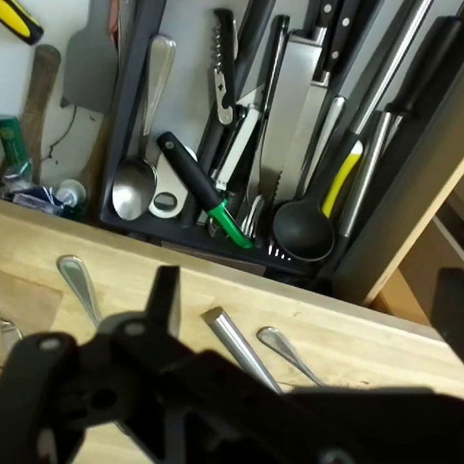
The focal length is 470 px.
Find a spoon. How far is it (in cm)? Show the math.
Location: (136, 176)
Opposite edges: (125, 220), (173, 40)
Size in the image = √((173 - 125)² + (220 - 40)²) = 186 px
Real size ≈ 22.1 cm
Depth = focal length × real size / size in the image = 470 × 22.1 / 186 = 55.8 cm
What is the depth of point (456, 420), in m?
0.09
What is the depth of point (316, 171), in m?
0.59
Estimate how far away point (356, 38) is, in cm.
50.0
